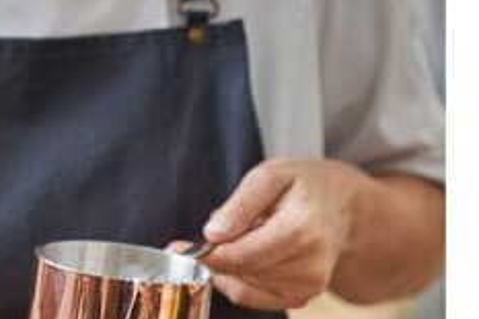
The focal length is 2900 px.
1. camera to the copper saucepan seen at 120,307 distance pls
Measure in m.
Close to 1.54 metres.
